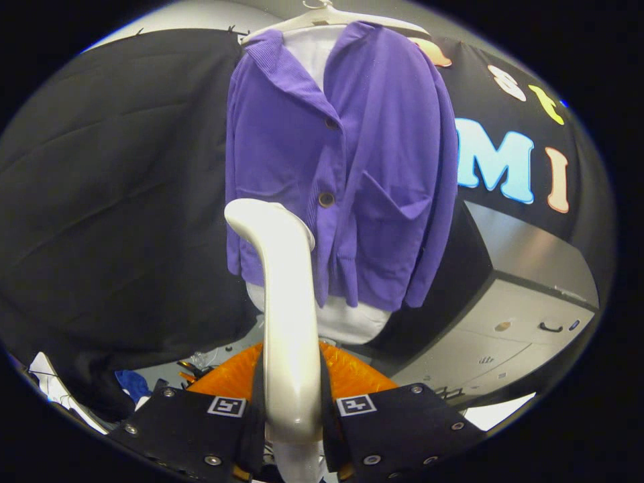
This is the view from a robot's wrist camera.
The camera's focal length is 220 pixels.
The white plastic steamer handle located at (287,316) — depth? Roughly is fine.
112 mm
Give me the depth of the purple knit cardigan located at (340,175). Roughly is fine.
276 mm
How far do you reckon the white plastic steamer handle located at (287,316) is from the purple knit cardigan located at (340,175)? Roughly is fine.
224 mm
